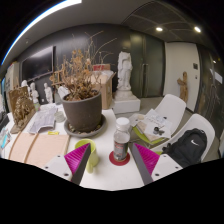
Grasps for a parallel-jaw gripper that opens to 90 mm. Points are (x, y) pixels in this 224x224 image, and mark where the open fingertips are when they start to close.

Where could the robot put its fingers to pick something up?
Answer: [[112, 129], [132, 131]]

